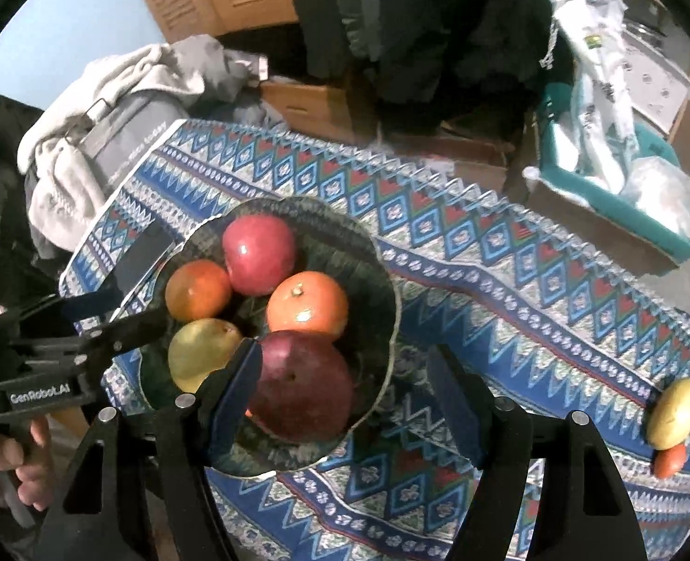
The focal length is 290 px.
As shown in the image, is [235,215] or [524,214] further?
[235,215]

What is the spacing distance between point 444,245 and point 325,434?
0.608 feet

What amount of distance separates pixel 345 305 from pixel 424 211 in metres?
0.125

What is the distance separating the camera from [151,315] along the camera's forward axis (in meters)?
0.136

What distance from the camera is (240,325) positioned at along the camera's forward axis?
0.856 feet

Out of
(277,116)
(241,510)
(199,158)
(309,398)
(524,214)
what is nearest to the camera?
(309,398)

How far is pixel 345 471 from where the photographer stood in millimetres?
177

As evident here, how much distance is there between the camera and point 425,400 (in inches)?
7.28

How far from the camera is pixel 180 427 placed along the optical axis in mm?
63

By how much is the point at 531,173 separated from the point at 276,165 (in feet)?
1.160

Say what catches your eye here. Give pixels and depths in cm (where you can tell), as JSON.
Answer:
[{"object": "dark red apple", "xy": [303, 386], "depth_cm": 15.0}, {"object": "dark patterned bowl", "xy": [378, 269], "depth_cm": 20.8}, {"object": "small red-orange fruit", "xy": [670, 460]}, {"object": "yellow fruit", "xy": [673, 412]}, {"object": "yellow-green pear", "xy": [204, 354], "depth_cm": 19.8}]

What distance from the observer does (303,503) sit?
0.581ft

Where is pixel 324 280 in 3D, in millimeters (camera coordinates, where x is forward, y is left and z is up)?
(215, 16, 0)

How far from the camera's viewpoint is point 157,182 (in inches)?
14.50

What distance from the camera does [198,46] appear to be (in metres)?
0.491

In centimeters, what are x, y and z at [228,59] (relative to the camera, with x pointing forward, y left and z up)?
(58.7, 33.2, 62.6)

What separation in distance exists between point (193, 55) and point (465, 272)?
0.776 meters

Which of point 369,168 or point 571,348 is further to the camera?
point 369,168
